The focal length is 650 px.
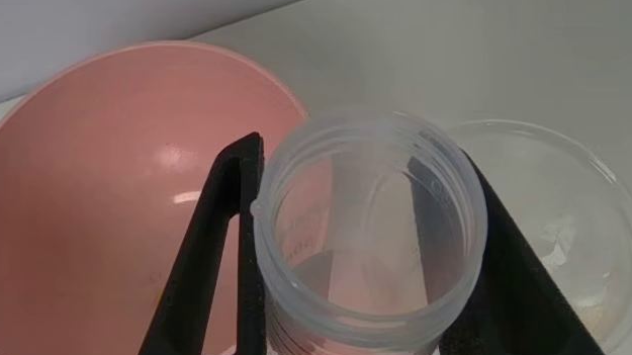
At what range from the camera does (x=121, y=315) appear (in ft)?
0.960

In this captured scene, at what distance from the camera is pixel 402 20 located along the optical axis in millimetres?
367

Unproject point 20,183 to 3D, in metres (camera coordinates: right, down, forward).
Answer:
(-0.131, 0.003, 0.282)

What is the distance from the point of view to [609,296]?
0.933 ft

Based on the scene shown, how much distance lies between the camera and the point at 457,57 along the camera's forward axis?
13.88 inches

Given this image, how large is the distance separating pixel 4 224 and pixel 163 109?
8.6 cm

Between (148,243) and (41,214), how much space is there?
5.1 centimetres

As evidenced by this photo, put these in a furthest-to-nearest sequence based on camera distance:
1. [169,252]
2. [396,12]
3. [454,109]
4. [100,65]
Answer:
[396,12] > [454,109] > [169,252] > [100,65]

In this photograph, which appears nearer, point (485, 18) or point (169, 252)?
point (169, 252)

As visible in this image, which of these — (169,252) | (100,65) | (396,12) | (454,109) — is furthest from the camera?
(396,12)

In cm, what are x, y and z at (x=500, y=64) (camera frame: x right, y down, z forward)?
(9.6, -5.9, 34.7)

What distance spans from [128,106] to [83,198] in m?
0.049

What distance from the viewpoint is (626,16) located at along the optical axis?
13.80 inches

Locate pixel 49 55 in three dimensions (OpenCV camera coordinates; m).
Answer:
(-0.149, -0.068, 0.358)

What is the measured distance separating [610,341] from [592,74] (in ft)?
0.449

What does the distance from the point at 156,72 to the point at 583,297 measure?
21.1cm

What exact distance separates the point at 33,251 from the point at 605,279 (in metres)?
0.251

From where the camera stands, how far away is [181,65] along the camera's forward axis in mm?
284

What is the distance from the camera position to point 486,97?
33.9 cm

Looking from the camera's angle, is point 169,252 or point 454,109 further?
point 454,109

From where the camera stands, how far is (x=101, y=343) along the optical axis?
27.8 cm

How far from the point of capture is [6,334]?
0.792 ft
